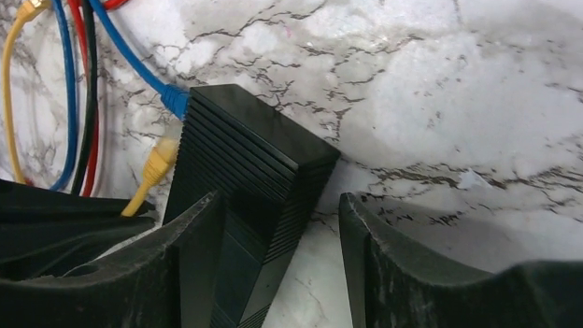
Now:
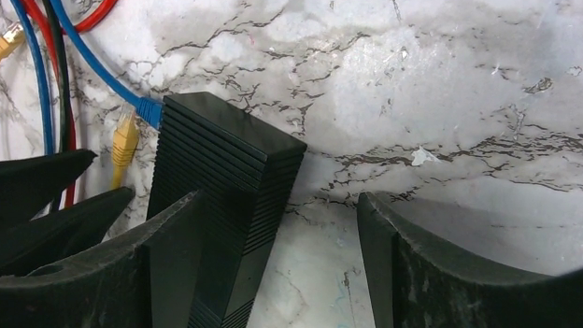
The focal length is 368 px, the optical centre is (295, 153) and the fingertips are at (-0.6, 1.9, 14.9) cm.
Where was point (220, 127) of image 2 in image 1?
[248, 127]
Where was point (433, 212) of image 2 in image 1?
[477, 242]
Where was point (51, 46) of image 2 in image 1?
[79, 22]
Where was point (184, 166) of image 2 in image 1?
[207, 164]
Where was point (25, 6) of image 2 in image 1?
out of view
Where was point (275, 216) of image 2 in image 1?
[299, 224]
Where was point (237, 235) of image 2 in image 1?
[259, 243]
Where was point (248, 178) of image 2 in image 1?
[274, 184]
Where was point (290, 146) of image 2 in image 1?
[321, 152]
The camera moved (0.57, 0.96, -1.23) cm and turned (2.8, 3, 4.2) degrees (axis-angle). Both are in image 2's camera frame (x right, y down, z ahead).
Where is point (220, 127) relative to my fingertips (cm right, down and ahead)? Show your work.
Match in image 1: (248, 127)
Lens distortion: small
Without the rotation = (248, 127) rotated by (-2.8, -3, -4.2) degrees = (227, 149)
Shift in y = 149 - 127 = 22 px
Pixels from centre = 149 - 153 = -4 px
Depth = (focal length * move down - pixels from centre * move ahead) / shift = (368 * 0.96 - (-4) * (-1.23)) / 22 = (353.28 - 4.92) / 22 = 348.36 / 22 = 15.8 cm
Right of the camera = (x - centre x) * depth / focal length = (220 - 295) * 15.8 / 368 = -3.2 cm
Down from the camera = (y - centre y) * depth / focal length = (127 - 153) * 15.8 / 368 = -1.1 cm
From the fingertips = (right, down, depth) - fingertips = (-3.2, -1.1, 15.8) - (-0.6, 1.9, 14.9) = (-2.6, -3.0, 0.9) cm
Would closing now pinch that exact spot? no
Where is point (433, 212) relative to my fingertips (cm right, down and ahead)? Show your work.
Match in image 1: (477, 242)
Lens distortion: small
Without the rotation = (477, 242) rotated by (-2.8, -3, -4.2) degrees = (462, 246)
Shift in y = 246 - 212 = 34 px
Pixels from centre = 246 - 153 = 93 px
Depth = (focal length * move down - pixels from centre * move ahead) / shift = (368 * 0.96 - 93 * (-1.23)) / 34 = (353.28 - (-114.39)) / 34 = 467.67 / 34 = 13.8 cm
Right of the camera = (x - centre x) * depth / focal length = (433 - 295) * 13.8 / 368 = 5.2 cm
Down from the camera = (y - centre y) * depth / focal length = (212 - 153) * 13.8 / 368 = 2.2 cm
From the fingertips = (right, down, depth) - fingertips = (5.2, 2.2, 13.8) - (-0.6, 1.9, 14.9) = (5.8, 0.3, -1.1) cm
Would closing now pinch that exact spot? no
